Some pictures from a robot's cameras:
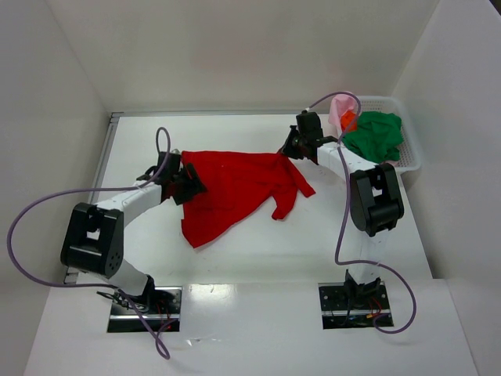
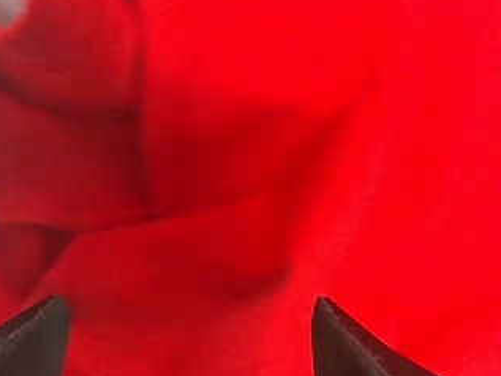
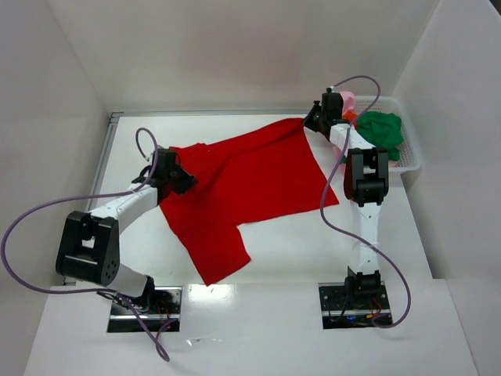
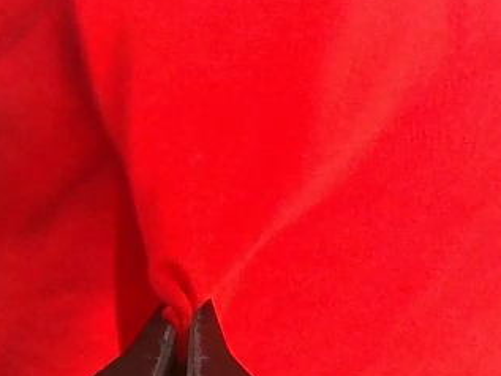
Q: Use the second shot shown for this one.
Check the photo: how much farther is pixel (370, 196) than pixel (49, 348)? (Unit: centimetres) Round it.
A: 6 cm
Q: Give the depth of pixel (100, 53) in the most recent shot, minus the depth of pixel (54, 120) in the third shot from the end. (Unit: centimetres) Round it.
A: 3 cm
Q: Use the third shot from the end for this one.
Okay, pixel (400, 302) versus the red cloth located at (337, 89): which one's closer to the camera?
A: the red cloth located at (337, 89)
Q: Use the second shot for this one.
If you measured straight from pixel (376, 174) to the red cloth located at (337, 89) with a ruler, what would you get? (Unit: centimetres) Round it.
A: 3 cm
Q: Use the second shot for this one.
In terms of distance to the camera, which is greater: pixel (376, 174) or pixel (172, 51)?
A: pixel (376, 174)
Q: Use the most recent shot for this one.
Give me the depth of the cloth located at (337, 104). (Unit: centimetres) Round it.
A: 22 cm
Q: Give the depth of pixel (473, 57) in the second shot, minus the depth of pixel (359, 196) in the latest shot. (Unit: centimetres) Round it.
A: -7 cm
